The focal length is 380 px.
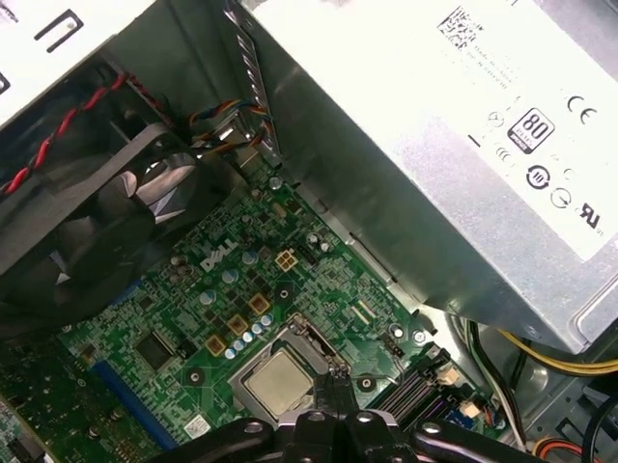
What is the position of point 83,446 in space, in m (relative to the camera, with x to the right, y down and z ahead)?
(-0.106, 0.099, 0.178)

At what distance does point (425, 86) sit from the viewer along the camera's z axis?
0.346 ft

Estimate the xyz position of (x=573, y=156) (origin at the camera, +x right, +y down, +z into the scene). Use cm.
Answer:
(7.3, -2.2, 10.4)

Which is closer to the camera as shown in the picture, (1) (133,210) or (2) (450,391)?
(1) (133,210)

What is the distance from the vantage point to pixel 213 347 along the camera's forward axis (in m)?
0.231

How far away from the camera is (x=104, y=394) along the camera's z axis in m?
0.216

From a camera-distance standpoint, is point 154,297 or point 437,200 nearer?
point 437,200

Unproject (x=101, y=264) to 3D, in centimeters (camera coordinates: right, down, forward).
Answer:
(-8.0, 1.1, 14.7)

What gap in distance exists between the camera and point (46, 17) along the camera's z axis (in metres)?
0.090

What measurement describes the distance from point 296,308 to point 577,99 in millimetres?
179

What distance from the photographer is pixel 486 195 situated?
4.07 inches

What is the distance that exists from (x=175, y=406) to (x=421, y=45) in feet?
0.769

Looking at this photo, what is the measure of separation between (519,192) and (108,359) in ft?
0.797

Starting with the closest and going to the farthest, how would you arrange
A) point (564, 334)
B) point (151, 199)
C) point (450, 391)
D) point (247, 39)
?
1. point (564, 334)
2. point (247, 39)
3. point (151, 199)
4. point (450, 391)

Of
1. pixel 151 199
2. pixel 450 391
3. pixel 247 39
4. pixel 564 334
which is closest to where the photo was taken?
pixel 564 334

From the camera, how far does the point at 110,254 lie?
5.73 inches

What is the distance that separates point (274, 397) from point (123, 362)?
97 mm

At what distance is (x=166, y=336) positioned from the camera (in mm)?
238

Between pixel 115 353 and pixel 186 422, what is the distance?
62 millimetres

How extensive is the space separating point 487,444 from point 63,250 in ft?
0.464

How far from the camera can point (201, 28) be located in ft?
0.439

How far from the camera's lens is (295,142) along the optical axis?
0.598ft

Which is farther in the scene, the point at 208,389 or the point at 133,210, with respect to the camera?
the point at 208,389
